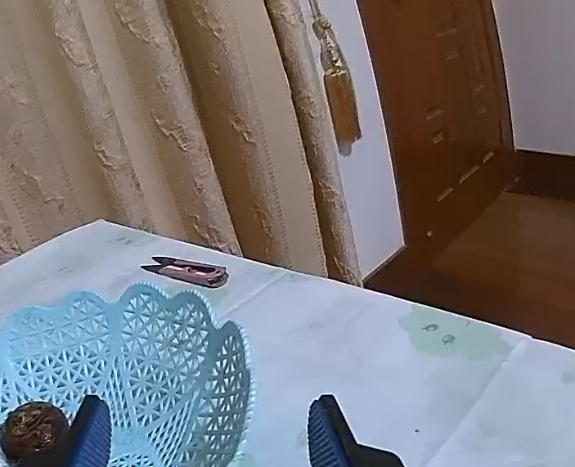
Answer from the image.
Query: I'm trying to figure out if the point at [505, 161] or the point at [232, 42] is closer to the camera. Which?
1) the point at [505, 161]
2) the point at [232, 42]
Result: 2) the point at [232, 42]
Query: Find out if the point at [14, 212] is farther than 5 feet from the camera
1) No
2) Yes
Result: 1) No
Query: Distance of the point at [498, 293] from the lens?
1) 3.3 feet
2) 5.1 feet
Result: 2) 5.1 feet
